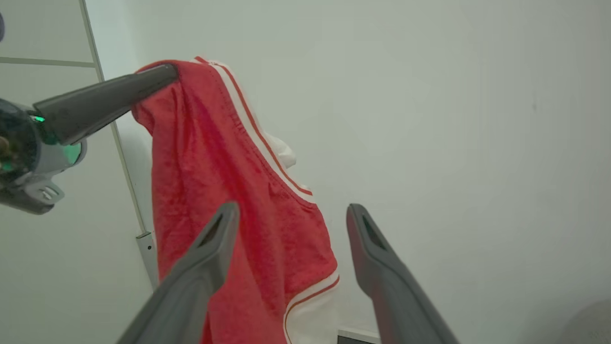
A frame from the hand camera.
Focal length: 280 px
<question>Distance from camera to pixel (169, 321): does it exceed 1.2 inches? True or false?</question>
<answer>True.</answer>
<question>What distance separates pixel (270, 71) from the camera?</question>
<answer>Around 26.4 inches.</answer>
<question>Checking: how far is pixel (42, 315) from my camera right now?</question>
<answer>Around 23.3 inches.</answer>
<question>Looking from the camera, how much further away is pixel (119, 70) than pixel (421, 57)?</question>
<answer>Around 12.5 inches.</answer>
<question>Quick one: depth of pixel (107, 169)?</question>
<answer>Around 31.0 inches.</answer>
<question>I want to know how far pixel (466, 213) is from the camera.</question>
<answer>Around 21.3 inches.</answer>
